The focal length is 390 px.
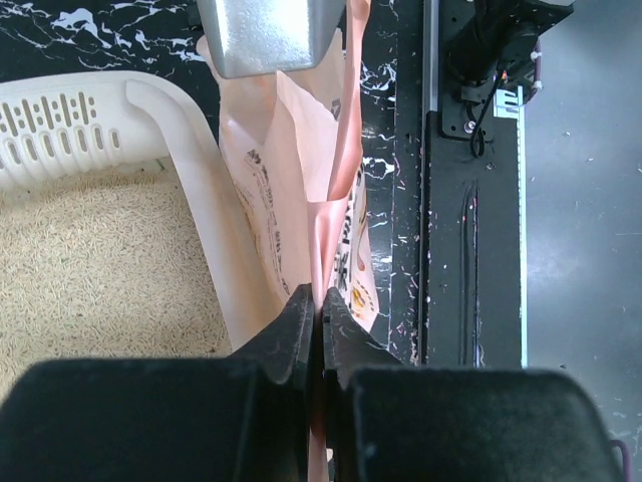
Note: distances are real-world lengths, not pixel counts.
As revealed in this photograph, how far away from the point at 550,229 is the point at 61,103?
526 millimetres

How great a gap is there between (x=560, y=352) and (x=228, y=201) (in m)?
0.426

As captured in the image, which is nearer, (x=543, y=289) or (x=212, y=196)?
(x=212, y=196)

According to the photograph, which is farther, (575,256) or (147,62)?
(575,256)

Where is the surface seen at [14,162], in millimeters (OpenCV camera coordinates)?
(-235, -63, 295)

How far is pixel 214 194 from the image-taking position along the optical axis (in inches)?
11.54

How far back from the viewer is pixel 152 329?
14.39 inches

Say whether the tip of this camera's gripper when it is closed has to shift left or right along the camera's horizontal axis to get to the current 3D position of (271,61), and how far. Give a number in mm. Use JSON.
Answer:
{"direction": "left", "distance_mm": 23}

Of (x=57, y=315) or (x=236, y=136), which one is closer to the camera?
(x=236, y=136)

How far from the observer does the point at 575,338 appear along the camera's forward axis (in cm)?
47.2

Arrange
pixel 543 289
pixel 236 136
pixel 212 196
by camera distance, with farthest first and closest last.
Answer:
pixel 543 289, pixel 212 196, pixel 236 136

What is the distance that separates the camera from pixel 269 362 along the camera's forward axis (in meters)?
0.078

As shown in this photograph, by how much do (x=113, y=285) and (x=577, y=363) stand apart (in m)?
0.524

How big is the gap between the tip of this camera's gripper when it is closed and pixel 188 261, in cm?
26.8

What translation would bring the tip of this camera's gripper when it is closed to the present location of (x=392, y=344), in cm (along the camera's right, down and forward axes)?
(8.1, 9.3, 29.0)

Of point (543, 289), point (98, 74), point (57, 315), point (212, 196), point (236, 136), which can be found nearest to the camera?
point (236, 136)

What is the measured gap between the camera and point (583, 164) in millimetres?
503

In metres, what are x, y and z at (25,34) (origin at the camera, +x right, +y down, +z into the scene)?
(-0.295, -0.209, 0.385)

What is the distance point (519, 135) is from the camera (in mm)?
487

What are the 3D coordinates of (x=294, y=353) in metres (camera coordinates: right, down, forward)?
(-0.006, 0.023, 0.083)

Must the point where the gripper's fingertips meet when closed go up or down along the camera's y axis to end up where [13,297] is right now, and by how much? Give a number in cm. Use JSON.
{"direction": "down", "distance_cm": 2.8}

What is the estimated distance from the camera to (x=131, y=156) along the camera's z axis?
31.9 centimetres

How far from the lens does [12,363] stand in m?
0.340

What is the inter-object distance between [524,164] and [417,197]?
14.4cm

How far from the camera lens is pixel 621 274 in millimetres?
496

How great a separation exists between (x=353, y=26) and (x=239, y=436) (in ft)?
0.398

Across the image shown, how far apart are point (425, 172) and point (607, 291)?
279 mm
